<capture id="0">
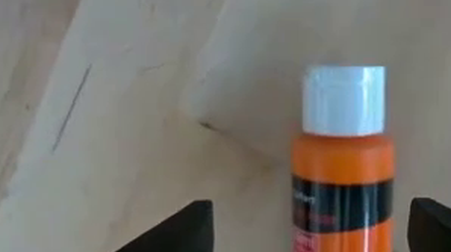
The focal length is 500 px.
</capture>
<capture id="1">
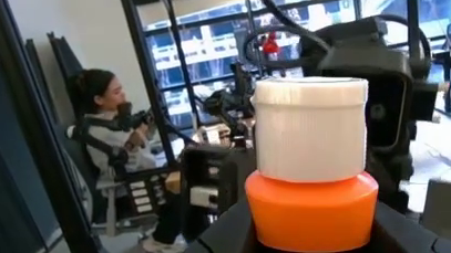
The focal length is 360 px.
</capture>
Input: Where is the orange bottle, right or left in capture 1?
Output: right
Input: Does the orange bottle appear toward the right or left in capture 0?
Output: right
